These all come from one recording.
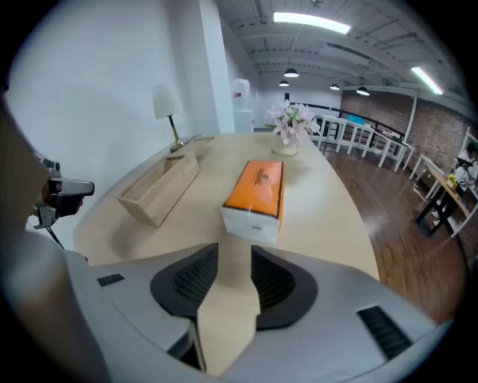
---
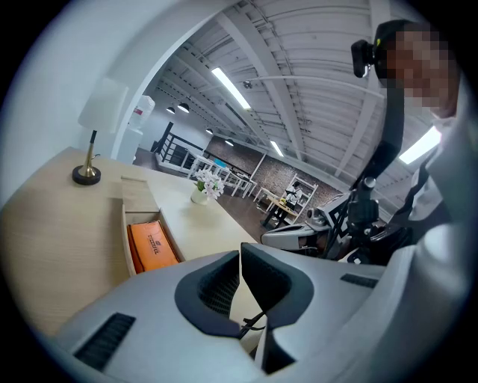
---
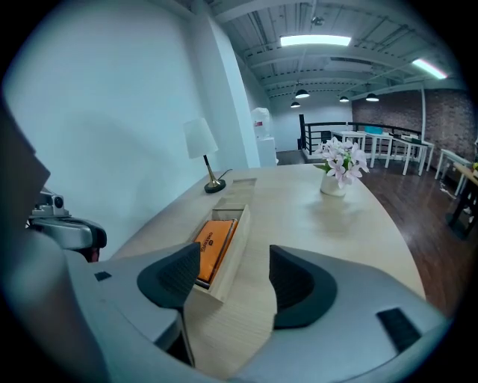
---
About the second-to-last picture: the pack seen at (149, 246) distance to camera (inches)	7.3
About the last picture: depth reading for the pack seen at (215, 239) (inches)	9.0
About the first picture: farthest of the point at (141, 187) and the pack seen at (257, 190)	point at (141, 187)
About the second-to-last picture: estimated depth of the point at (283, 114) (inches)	85.0
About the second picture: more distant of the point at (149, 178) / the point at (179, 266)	point at (149, 178)
